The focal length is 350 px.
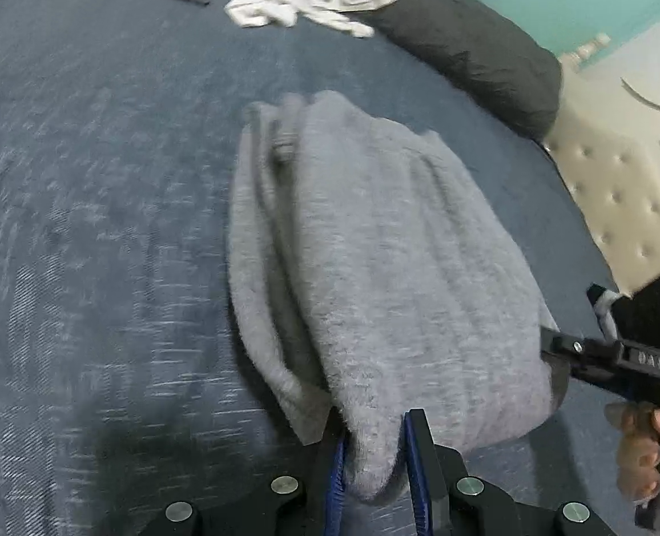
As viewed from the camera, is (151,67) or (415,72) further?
(415,72)

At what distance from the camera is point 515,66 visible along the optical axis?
76.9cm

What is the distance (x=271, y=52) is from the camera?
1.154 feet

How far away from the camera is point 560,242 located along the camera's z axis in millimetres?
660

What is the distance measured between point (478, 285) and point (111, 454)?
213mm

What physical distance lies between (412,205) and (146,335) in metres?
0.162

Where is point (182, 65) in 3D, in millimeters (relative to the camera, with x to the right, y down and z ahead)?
(-132, -179, 249)

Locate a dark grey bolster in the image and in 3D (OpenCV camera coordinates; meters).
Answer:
(478, 49), at (0.354, -0.592, 0.732)

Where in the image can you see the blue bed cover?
(60,220)

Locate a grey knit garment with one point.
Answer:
[368,254]

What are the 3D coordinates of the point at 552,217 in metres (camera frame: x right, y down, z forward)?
(0.536, -0.144, 0.730)

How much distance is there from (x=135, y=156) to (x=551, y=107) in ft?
3.683

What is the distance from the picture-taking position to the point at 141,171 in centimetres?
18.3

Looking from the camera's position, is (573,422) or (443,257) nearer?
(443,257)

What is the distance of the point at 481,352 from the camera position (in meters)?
0.173

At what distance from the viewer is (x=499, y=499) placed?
0.061 meters

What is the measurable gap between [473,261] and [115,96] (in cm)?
27.4

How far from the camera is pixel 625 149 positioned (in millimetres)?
780

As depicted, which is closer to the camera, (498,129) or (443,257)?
(443,257)

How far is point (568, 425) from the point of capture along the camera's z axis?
316 millimetres
